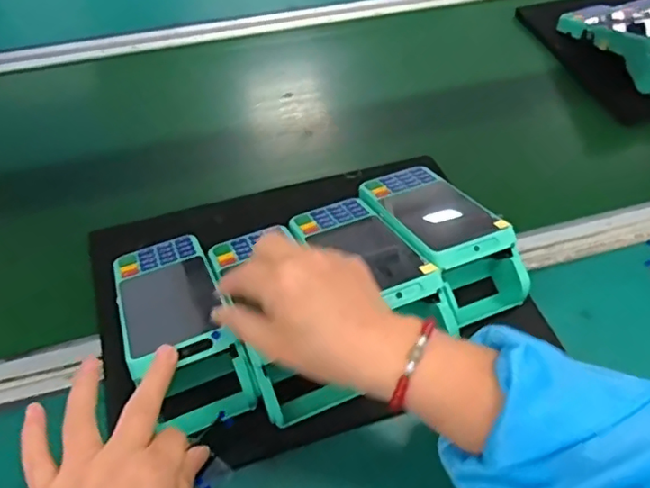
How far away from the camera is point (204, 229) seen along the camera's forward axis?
53.3 cm

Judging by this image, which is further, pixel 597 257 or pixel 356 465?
pixel 597 257

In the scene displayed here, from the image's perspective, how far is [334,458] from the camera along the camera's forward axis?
1.351 feet

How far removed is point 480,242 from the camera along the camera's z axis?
0.436 metres

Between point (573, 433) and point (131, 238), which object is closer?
point (573, 433)

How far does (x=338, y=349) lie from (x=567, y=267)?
285 mm

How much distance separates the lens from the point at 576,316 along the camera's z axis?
1.571ft

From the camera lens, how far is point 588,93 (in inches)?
26.51

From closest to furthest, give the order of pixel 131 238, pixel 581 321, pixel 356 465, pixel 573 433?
pixel 573 433
pixel 356 465
pixel 581 321
pixel 131 238

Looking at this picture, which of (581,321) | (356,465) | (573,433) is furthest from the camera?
(581,321)

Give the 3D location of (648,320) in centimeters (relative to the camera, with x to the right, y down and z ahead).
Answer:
(27.2, 6.5, 47.2)

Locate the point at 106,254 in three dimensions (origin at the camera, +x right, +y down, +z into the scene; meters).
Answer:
(-0.200, 0.009, 0.514)

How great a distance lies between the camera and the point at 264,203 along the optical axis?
0.545 metres

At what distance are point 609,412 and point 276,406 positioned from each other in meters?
0.205

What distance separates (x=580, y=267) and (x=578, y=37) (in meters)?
0.364

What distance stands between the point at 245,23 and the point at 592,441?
662mm

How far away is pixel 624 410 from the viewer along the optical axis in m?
0.291

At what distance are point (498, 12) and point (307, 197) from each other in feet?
1.510

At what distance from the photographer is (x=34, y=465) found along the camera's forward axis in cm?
31.1

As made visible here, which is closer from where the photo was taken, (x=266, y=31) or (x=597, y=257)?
(x=597, y=257)

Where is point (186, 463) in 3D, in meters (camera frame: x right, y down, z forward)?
(-0.082, 0.130, 0.333)

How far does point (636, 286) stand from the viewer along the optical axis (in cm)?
49.1

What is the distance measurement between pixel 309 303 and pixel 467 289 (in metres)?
0.209
